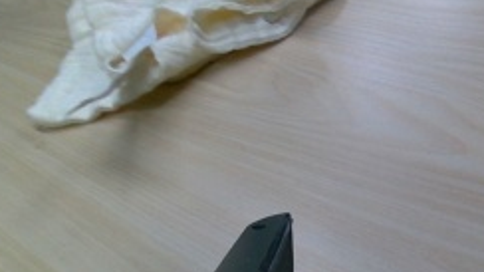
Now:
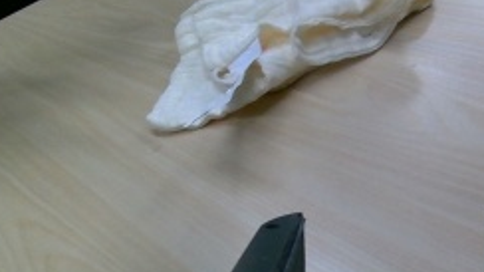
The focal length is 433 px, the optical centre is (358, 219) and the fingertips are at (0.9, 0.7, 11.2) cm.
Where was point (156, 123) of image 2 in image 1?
[38, 117]
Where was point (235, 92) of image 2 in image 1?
[126, 82]
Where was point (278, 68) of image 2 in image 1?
[174, 56]
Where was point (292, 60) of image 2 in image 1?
[190, 47]
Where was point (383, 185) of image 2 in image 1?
[283, 179]
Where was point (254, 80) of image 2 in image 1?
[148, 69]
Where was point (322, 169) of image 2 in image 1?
[220, 164]
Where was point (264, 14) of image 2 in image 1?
out of view
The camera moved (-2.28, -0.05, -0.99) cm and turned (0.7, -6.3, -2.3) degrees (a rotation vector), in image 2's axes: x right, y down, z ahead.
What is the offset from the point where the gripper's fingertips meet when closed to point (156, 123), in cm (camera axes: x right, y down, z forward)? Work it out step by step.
Same point in image 1: (38, 117)
Lens distortion: small
Corrected for the turn = (38, 117) rotated by (-0.7, 6.3, 2.3) degrees = (111, 119)
Shift in x = 111 - 156 = -45 px
Pixels from centre = 111 - 358 = -247 px
Depth = (focal length * move right - pixels from centre * move ahead) / shift = (433 * (-2.28) - (-247) * (-0.99)) / (-45) = (-987.24 - 244.53) / (-45) = -1231.77 / (-45) = 27.4 cm
Right of the camera = (x - centre x) * depth / focal length = (156 - 358) * 27.4 / 433 = -12.8 cm
Down from the camera = (y - centre y) * depth / focal length = (123 - 219) * 27.4 / 433 = -6.1 cm
Offset = (right, down, depth) - fingertips = (-12.8, -6.1, 27.4) - (0.9, 0.7, 11.2) = (-13.7, -6.8, 16.2) cm
Between the fingers? no
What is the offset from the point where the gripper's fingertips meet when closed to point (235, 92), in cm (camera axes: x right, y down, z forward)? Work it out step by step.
Same point in image 1: (126, 82)
Lens distortion: small
Corrected for the turn = (126, 82) rotated by (-0.7, 6.3, 2.3) degrees = (190, 87)
Shift in x = 190 - 235 = -45 px
Pixels from centre = 190 - 358 = -168 px
Depth = (focal length * move right - pixels from centre * move ahead) / shift = (433 * (-2.28) - (-168) * (-0.99)) / (-45) = (-987.24 - 166.32) / (-45) = -1153.56 / (-45) = 25.6 cm
Right of the camera = (x - centre x) * depth / focal length = (235 - 358) * 25.6 / 433 = -7.3 cm
Down from the camera = (y - centre y) * depth / focal length = (92 - 219) * 25.6 / 433 = -7.5 cm
Offset = (right, down, depth) - fingertips = (-7.3, -7.5, 25.6) - (0.9, 0.7, 11.2) = (-8.2, -8.2, 14.4) cm
Between the fingers? no
